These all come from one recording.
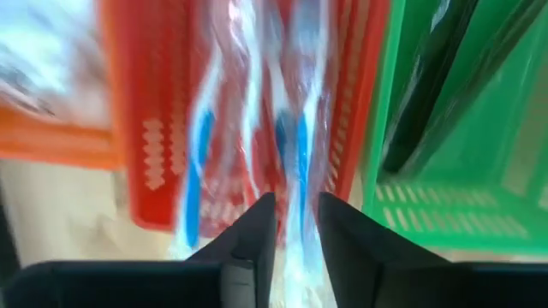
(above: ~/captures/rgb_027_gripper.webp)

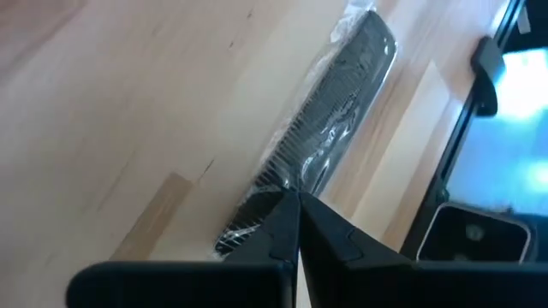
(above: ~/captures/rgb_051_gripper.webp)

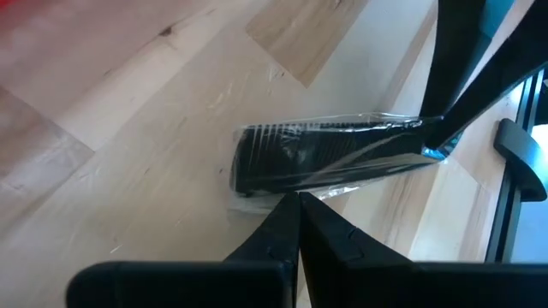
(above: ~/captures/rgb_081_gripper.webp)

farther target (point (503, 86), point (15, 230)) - point (503, 86)
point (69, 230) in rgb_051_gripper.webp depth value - 75 millimetres
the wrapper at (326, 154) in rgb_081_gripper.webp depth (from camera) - 110 millimetres
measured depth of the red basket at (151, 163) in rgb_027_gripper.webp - 151 millimetres
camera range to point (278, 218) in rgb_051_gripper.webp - 80 millimetres
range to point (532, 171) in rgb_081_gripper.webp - 164 millimetres
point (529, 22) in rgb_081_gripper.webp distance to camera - 94 millimetres
